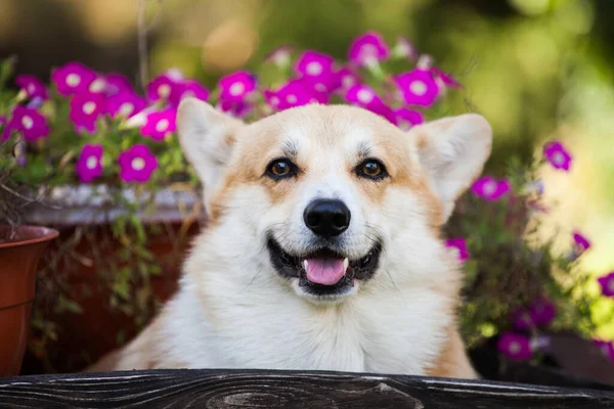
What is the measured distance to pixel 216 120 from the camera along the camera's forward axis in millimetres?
2535

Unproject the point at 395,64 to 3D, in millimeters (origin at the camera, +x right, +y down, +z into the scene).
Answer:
(540, -852, 4188)

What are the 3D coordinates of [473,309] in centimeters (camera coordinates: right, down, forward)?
(76, 48, 315)

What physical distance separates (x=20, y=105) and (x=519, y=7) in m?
4.18

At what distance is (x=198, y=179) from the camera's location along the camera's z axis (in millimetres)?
3041

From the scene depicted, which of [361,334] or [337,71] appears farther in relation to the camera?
[337,71]

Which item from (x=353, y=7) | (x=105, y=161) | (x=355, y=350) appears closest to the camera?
(x=355, y=350)

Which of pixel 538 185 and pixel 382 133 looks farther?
pixel 538 185

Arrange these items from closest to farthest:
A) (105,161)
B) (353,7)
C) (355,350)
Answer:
1. (355,350)
2. (105,161)
3. (353,7)

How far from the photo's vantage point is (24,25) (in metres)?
6.16

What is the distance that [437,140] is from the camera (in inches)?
98.5

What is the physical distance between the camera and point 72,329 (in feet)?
9.92

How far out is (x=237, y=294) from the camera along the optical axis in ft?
7.47

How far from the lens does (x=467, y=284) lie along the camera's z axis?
10.5 feet

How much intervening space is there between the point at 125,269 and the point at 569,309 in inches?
79.2

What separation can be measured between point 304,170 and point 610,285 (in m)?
1.74

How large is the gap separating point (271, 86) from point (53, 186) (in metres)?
1.33

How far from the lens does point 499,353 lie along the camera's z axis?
3.11m

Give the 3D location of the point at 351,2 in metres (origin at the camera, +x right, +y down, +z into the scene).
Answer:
(0.38, -1.73, 5.88)

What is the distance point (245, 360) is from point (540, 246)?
1682 mm

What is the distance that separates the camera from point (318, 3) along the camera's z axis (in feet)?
19.1

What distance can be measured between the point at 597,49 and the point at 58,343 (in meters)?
4.84
